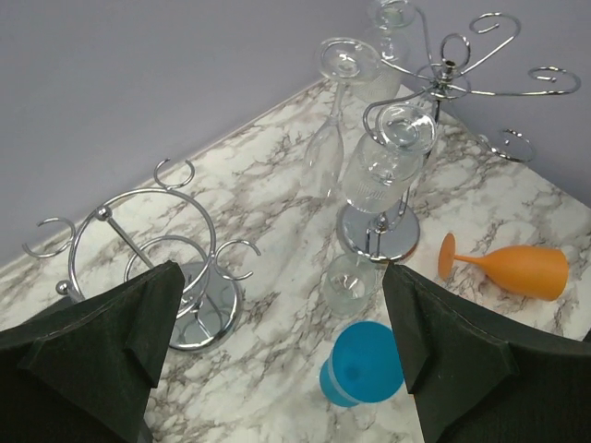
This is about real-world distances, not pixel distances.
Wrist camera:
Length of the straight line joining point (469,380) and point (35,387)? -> roughly 0.085 meters
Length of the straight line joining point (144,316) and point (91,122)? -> roughly 0.548 meters
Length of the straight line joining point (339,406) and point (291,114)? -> roughly 0.583 meters
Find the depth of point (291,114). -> roughly 0.799 meters
